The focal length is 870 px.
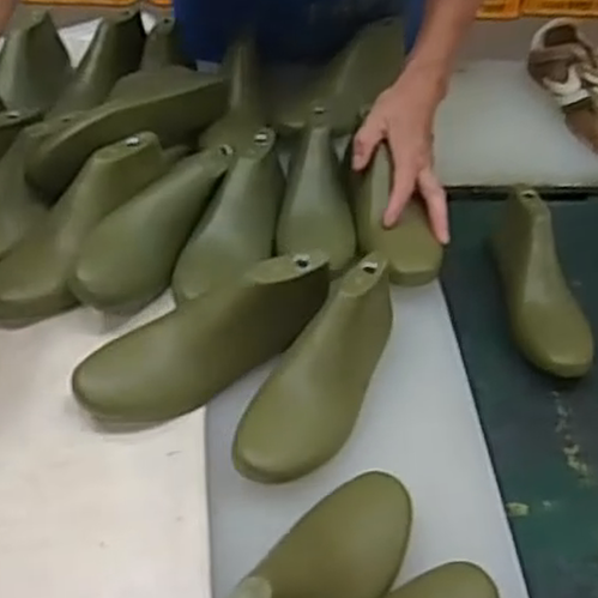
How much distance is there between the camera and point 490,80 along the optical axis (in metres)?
1.15

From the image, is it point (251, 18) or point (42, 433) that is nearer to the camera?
point (42, 433)

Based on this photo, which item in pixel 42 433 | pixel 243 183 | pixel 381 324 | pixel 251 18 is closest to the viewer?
pixel 42 433

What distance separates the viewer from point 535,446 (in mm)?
762

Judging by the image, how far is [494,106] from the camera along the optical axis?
43.77 inches

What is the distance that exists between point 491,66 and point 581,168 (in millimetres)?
232

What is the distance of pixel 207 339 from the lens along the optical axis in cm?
70.2

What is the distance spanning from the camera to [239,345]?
71.0cm

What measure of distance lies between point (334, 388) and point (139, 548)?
0.659ft

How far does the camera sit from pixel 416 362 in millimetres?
764

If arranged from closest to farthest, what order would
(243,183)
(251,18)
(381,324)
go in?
(381,324) → (243,183) → (251,18)

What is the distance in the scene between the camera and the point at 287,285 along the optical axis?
713mm

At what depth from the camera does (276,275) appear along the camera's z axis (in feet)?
2.34

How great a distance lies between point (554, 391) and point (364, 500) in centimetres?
28.6

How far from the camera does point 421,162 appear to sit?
867mm

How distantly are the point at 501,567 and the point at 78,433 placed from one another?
33.9 cm

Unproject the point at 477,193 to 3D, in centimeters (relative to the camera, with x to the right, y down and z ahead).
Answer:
(20.9, -12.2, 103.3)

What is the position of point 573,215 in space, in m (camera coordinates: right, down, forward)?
(0.331, -0.100, 1.059)

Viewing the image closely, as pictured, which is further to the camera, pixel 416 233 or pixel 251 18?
pixel 251 18

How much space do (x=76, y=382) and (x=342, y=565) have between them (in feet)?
0.86

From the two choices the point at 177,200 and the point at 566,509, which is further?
the point at 177,200

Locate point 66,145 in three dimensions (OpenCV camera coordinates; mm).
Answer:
(-216, -141, 835)

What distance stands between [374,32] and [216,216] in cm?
37.9
